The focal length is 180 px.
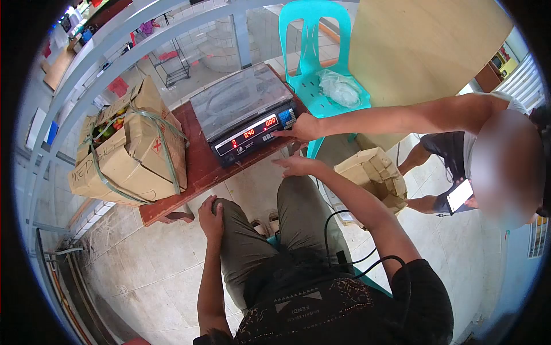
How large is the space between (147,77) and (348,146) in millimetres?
1182

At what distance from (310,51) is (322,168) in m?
0.679

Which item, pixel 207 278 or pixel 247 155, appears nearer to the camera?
pixel 207 278

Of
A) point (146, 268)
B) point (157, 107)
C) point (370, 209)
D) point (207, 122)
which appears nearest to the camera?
point (370, 209)

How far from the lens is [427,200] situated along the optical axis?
2.206 ft

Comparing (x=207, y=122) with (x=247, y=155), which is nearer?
(x=207, y=122)

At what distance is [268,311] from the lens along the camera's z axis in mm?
221

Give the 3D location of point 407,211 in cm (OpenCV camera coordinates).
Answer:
(93.9, 31.7, 106.7)

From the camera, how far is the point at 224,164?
60.9 centimetres

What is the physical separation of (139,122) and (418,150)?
117.2 cm

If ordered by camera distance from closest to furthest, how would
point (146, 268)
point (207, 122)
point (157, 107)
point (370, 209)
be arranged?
point (370, 209)
point (157, 107)
point (207, 122)
point (146, 268)

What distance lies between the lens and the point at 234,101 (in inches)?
23.15

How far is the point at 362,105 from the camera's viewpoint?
2.460ft

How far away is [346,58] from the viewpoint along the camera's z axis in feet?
2.526

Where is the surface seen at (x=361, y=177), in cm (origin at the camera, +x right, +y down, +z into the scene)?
(50.2, 5.5, 106.0)

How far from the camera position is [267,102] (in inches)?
23.22

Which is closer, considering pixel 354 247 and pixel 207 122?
pixel 207 122

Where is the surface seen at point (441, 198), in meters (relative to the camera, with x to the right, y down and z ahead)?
(0.768, 0.140, 0.590)

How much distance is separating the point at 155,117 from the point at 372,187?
1.169m

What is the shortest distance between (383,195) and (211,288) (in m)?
1.035

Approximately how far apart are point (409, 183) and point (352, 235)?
0.639m

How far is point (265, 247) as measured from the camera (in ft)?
1.706

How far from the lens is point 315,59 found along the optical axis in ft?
2.603
